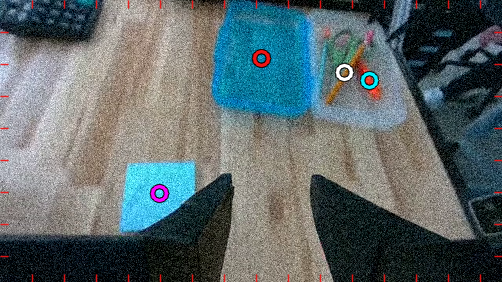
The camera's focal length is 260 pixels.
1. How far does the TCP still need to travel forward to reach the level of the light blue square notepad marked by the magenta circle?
151 millimetres
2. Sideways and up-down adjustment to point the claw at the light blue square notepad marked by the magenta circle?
115 millimetres left, then 94 millimetres down
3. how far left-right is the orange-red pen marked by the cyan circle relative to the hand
179 millimetres right
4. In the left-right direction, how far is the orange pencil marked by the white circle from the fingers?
138 millimetres right
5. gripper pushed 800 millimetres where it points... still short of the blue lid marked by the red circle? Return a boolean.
false
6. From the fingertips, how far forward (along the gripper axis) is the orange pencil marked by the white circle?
331 millimetres
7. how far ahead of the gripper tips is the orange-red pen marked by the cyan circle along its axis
329 millimetres
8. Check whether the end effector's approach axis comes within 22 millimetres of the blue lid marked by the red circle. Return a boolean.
false
